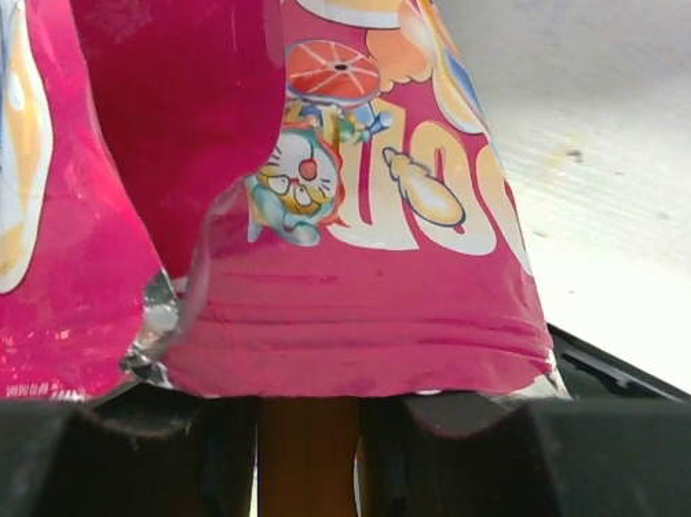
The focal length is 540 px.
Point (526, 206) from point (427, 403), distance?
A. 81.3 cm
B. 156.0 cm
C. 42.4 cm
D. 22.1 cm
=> D
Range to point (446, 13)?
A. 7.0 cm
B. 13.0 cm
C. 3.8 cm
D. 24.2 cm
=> D
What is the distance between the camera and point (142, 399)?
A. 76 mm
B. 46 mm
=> A
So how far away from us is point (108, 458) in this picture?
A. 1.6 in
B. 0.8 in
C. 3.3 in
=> A
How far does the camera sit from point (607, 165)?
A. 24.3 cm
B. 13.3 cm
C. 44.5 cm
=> A
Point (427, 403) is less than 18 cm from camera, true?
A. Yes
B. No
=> A
